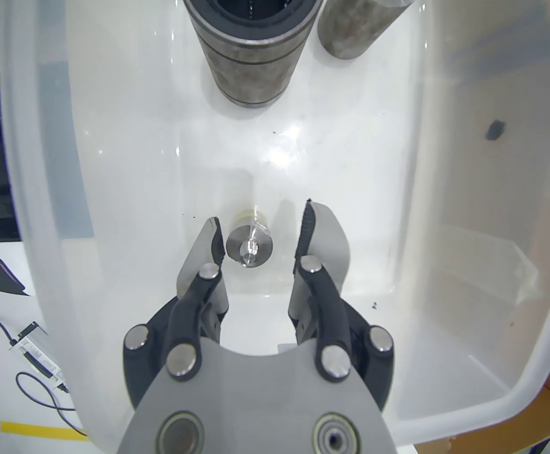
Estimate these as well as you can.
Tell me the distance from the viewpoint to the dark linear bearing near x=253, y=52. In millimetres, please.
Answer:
Approx. 72 millimetres.
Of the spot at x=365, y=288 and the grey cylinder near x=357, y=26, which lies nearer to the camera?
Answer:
The grey cylinder near x=357, y=26.
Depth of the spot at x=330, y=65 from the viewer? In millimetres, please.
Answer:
Approx. 132 millimetres.
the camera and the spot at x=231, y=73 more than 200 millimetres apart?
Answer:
No.
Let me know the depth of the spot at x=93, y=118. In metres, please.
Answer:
Approx. 0.131 metres.
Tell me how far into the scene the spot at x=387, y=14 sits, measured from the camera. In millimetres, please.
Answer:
Approx. 88 millimetres.
